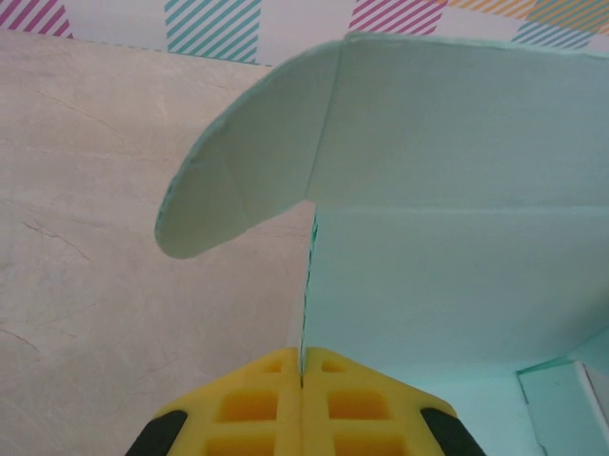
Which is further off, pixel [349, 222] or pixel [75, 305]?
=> pixel [75, 305]
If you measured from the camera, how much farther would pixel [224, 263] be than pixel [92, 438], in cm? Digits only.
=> 6.6
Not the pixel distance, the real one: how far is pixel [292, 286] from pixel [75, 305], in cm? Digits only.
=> 12.5
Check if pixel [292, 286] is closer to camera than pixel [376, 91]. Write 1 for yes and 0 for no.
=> 0
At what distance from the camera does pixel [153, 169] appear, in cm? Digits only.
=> 27.2
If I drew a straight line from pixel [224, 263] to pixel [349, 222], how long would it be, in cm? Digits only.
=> 15.4
